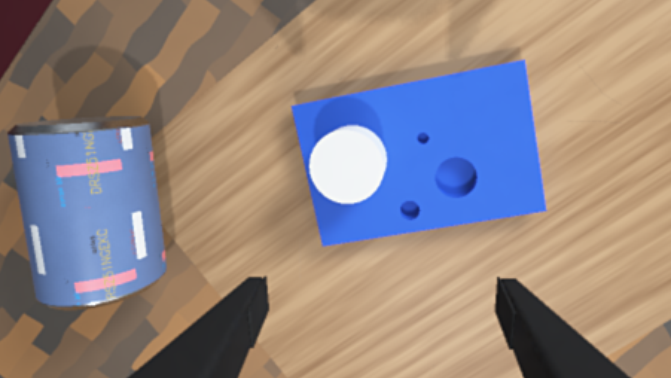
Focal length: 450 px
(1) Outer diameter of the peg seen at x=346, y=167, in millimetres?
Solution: 44 millimeters
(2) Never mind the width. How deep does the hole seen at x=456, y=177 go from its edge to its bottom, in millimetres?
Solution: 9 millimeters
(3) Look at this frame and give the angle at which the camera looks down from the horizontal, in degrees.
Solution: 73 degrees
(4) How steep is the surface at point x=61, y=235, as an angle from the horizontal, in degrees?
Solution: 10 degrees
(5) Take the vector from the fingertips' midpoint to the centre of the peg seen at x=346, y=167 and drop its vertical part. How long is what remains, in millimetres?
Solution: 40 millimeters
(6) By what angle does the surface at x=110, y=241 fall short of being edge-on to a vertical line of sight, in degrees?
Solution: 43 degrees
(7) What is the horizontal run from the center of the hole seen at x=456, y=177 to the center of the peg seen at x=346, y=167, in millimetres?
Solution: 68 millimeters
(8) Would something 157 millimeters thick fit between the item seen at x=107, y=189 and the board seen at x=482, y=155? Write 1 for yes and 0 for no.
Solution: 0
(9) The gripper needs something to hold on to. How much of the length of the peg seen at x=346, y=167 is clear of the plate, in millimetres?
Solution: 28 millimeters
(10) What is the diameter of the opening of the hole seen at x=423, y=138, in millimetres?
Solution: 8 millimeters
